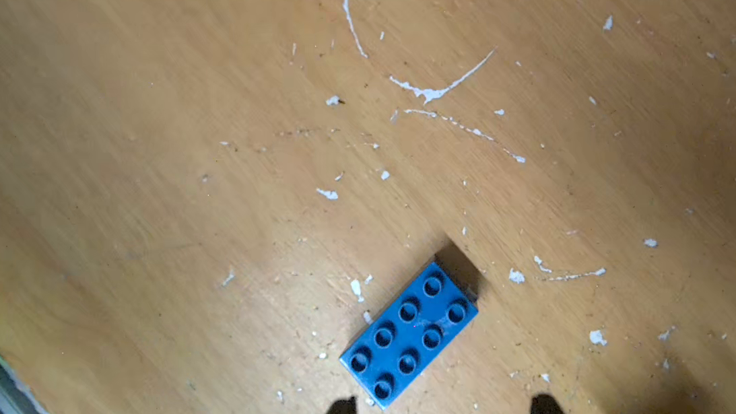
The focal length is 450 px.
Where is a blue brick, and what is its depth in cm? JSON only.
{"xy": [420, 324], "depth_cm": 21.4}
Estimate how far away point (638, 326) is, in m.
0.228
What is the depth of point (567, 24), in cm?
23.3
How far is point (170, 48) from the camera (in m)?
0.240
